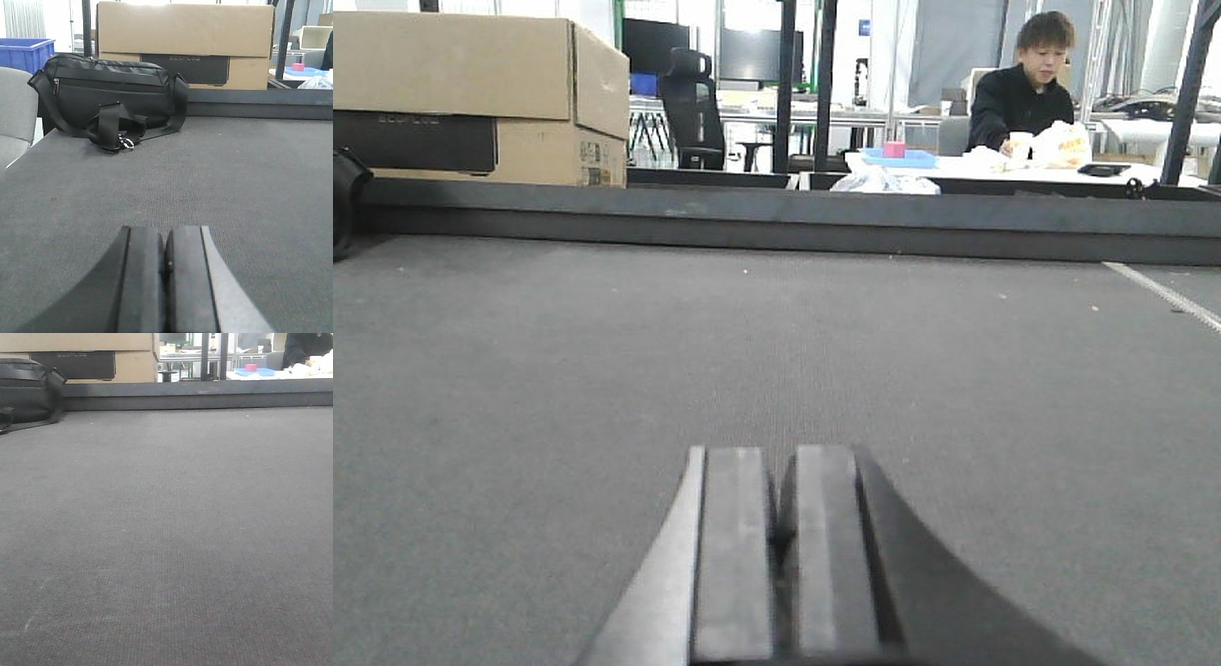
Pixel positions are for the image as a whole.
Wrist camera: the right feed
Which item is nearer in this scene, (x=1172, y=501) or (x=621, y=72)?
(x=1172, y=501)

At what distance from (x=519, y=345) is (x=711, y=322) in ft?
0.565

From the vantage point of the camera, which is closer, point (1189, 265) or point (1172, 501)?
point (1172, 501)

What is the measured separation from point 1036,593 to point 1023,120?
89.96 inches

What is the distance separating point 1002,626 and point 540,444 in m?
0.404

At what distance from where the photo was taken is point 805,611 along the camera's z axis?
8.2 centimetres

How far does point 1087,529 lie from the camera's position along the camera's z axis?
373 millimetres

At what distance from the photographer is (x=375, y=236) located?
0.935m

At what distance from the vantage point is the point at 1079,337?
2.134 ft

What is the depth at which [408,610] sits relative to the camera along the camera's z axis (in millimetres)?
297

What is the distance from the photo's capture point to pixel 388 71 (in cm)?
90.9

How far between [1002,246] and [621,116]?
2.054 feet

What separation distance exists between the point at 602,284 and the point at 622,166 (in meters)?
0.430

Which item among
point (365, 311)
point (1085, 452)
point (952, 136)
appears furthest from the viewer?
point (952, 136)

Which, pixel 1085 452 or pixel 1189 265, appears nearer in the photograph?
pixel 1085 452

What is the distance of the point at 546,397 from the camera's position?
498mm

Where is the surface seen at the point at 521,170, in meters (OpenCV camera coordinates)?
(-0.345, -0.192, 0.941)

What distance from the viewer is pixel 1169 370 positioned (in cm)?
58.1

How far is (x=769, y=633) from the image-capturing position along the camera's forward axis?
0.257 ft

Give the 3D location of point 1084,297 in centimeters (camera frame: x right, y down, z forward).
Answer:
(34.6, -1.5, 77.4)

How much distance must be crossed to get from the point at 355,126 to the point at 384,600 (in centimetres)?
83.1

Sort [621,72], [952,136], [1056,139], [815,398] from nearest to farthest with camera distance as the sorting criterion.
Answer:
[815,398]
[621,72]
[1056,139]
[952,136]

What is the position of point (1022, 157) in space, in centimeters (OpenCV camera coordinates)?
(75.7, -47.2, 212.4)
